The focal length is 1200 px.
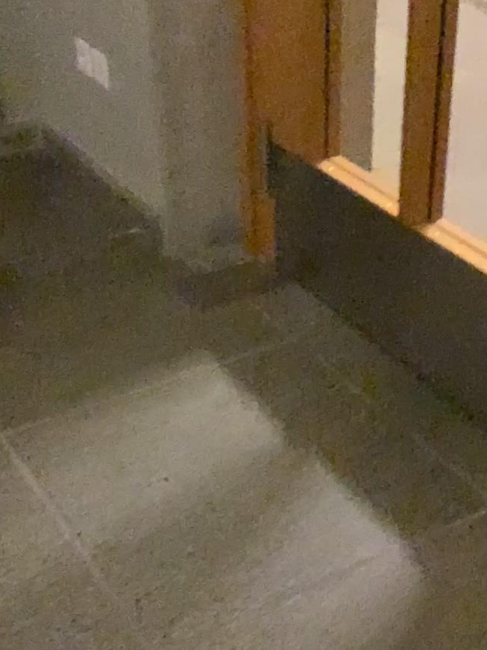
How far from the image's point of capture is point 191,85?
280cm

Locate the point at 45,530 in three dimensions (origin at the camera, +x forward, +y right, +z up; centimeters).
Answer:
(208, -34, -36)

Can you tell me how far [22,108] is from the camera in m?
3.63

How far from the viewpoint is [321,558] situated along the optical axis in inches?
78.7

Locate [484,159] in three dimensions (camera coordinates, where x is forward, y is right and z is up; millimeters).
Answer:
(3581, 715, 490)

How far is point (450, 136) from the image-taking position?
12.2ft

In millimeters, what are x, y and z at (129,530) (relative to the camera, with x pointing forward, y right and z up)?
(2074, -197, -357)

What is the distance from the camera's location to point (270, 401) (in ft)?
7.92

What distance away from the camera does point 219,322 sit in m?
2.70

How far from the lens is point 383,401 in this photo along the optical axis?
2.40 m

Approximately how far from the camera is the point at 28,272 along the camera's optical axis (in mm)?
2929

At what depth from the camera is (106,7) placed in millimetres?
2918
